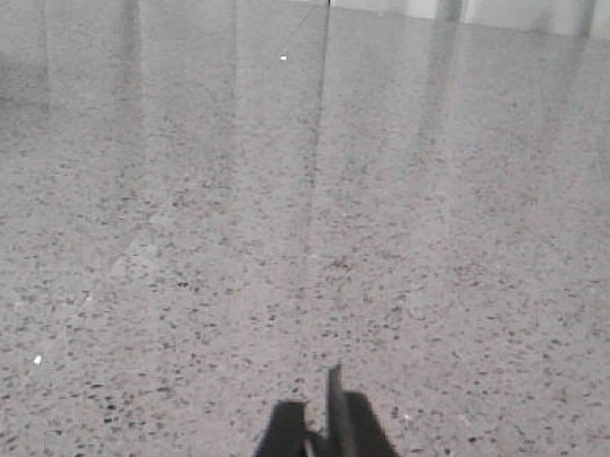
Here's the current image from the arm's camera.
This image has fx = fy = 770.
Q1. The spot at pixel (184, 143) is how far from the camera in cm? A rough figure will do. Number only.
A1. 41

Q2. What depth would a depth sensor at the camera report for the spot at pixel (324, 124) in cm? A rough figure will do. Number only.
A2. 45

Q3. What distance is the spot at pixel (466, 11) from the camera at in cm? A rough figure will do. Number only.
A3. 73

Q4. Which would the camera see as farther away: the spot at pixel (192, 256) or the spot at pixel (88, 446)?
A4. spot at pixel (192, 256)

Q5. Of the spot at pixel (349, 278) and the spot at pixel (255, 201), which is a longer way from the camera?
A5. spot at pixel (255, 201)

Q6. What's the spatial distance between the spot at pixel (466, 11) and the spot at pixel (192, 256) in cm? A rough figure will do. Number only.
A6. 52

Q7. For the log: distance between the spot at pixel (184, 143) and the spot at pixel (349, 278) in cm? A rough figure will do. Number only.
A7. 15

